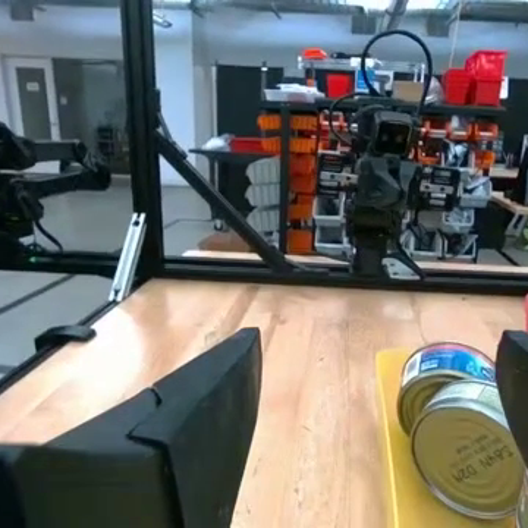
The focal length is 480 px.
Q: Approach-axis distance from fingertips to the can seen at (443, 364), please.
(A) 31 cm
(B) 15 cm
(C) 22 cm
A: C
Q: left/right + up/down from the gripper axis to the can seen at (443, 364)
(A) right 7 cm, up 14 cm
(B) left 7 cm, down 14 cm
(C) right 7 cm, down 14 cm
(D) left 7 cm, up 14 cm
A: C
